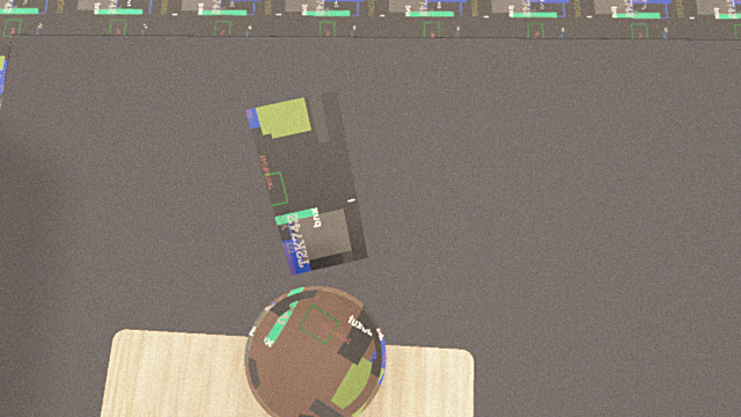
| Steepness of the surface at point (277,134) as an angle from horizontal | 50 deg |
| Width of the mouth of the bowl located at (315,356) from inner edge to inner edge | 12.9cm |
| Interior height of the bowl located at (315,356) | 3.1cm |
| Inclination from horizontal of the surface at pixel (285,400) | 41 deg |
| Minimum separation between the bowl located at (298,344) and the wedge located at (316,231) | 3.4cm |
